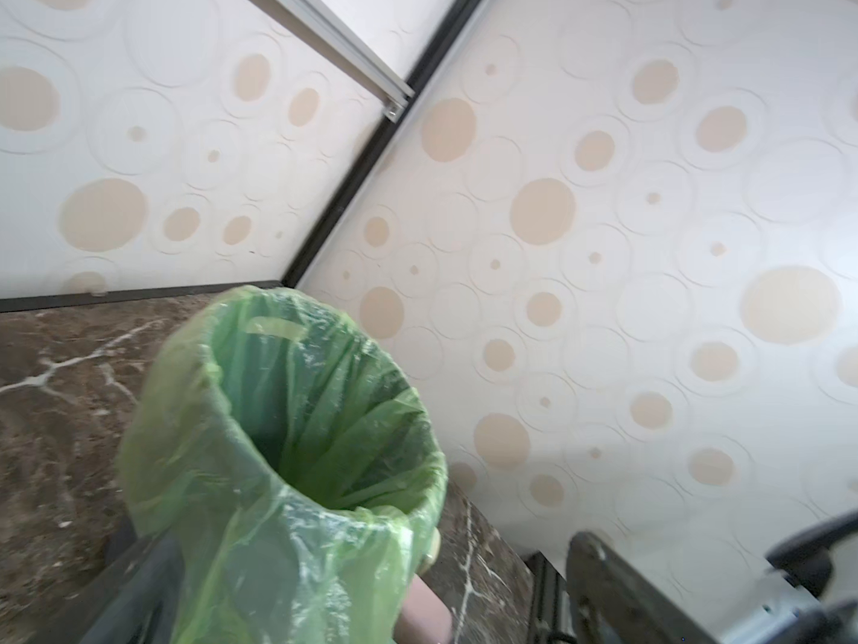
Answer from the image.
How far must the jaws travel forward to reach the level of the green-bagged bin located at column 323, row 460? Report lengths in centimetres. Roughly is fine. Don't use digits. twenty-three centimetres
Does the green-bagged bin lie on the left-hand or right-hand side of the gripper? left
